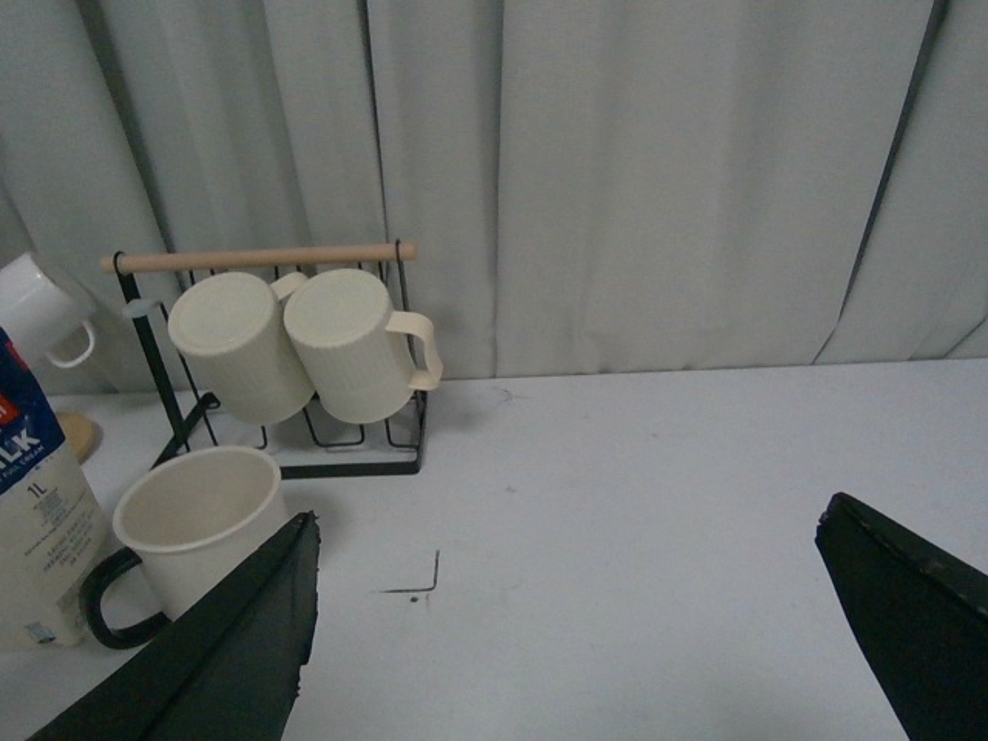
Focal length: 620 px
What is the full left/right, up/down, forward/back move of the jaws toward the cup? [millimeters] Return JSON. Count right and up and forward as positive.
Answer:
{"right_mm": -211, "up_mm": -220, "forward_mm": 233}
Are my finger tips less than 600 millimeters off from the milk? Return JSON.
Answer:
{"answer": true}
